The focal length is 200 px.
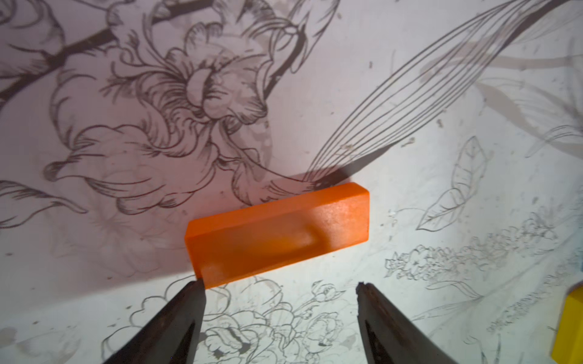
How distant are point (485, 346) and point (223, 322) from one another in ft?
0.827

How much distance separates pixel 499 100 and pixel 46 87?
0.752 ft

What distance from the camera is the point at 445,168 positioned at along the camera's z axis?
0.426ft

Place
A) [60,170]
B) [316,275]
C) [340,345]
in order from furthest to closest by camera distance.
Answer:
[340,345] → [316,275] → [60,170]

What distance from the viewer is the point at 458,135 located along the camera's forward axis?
12.6 centimetres

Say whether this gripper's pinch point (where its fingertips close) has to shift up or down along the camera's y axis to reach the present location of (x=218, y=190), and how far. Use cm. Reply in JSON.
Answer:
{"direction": "up", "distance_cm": 4.5}

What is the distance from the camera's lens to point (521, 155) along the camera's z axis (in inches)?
5.64

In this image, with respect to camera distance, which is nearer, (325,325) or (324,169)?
(324,169)

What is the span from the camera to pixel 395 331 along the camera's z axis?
0.227 ft

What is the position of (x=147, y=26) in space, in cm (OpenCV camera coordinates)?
(-5.2, -5.5, 7.9)

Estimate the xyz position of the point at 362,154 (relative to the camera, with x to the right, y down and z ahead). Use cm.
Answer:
(4.4, -1.3, 11.4)

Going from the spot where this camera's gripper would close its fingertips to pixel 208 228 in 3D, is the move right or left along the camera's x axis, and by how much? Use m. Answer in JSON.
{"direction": "left", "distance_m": 0.033}

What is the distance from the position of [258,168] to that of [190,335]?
0.071 metres

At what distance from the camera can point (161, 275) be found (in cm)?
10.4

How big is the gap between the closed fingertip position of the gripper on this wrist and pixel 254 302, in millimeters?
36

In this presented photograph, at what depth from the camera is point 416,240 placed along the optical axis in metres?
0.140

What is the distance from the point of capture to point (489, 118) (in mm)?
128

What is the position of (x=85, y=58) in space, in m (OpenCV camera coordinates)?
(-0.074, -0.042, 0.077)

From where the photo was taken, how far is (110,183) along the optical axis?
0.291 feet

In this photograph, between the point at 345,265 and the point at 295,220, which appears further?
the point at 345,265

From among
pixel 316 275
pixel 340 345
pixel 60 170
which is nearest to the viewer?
pixel 60 170

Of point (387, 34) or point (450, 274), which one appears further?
point (450, 274)

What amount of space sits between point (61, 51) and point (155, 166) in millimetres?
49

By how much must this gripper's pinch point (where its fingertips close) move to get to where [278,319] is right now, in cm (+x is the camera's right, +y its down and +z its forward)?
(-0.3, 3.3, 3.3)

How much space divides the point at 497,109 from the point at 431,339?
0.174 meters

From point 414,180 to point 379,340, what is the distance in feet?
0.283

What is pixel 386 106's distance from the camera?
11.0 cm
